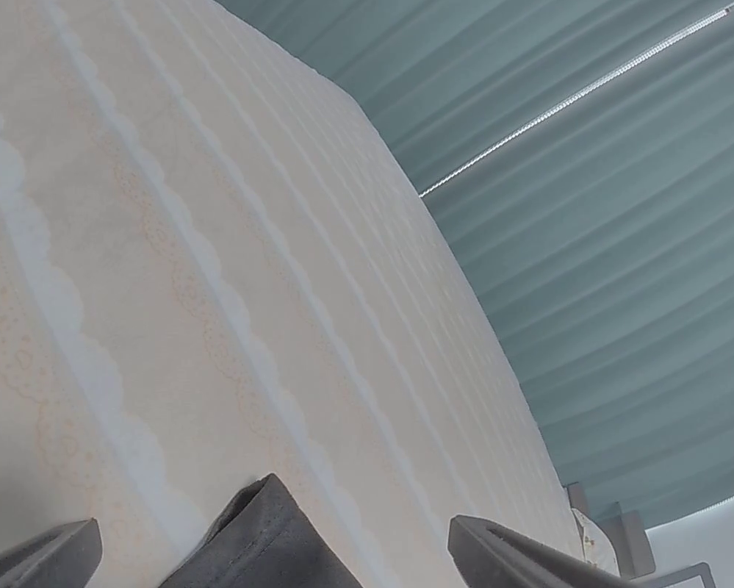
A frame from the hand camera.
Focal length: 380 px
### distance from camera to the spot at (130, 561)? Tell me briefly.
From the viewpoint of this photo, the spot at (130, 561) is 7.6 centimeters away.

### distance from camera to the spot at (269, 472)? Tell me briefly.
From the viewpoint of this photo, the spot at (269, 472) is 14.0 centimeters away.

### distance from camera to the spot at (424, 261)? Tell me briefly.
From the viewpoint of this photo, the spot at (424, 261) is 65.2 centimeters away.

### distance from camera to the spot at (482, 275)? Tell me briefly.
From the viewpoint of this photo, the spot at (482, 275) is 138.9 centimeters away.

### distance from camera to the spot at (308, 158)? Tell me briefly.
From the viewpoint of this photo, the spot at (308, 158) is 39.1 centimeters away.

